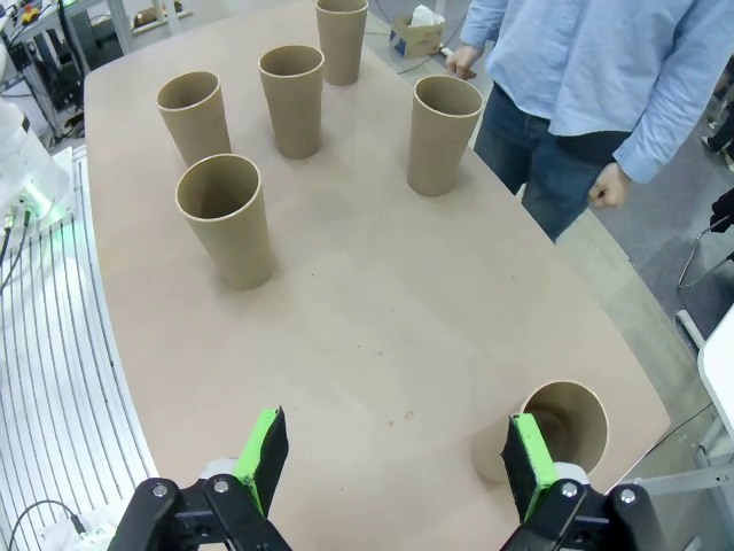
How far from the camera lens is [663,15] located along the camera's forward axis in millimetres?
381

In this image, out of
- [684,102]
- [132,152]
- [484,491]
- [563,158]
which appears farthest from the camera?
[563,158]

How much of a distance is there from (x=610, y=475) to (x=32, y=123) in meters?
2.86

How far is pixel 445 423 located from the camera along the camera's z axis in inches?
17.44

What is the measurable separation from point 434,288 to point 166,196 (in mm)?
418

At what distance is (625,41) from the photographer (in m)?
0.45

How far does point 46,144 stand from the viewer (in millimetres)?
1772

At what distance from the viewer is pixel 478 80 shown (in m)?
2.21

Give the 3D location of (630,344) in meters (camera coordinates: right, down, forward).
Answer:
(1.096, 0.229, 1.467)

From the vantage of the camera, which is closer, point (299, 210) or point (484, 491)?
point (484, 491)

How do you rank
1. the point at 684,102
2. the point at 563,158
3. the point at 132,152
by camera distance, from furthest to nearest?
the point at 563,158, the point at 132,152, the point at 684,102

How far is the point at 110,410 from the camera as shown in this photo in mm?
550

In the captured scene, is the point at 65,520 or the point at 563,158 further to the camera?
the point at 563,158

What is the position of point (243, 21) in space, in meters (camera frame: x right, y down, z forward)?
(-0.300, -0.652, 0.819)

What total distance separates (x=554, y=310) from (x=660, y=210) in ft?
6.39

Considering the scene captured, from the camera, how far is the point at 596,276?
1.61m

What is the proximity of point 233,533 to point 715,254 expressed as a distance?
2.61m

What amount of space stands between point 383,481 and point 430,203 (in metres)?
0.38

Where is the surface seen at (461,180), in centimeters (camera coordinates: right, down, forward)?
(14.4, -16.8, 60.6)

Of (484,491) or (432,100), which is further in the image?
(432,100)

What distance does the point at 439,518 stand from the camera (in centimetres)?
39.3

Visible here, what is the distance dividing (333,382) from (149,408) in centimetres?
22.4

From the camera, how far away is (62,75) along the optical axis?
1790 mm
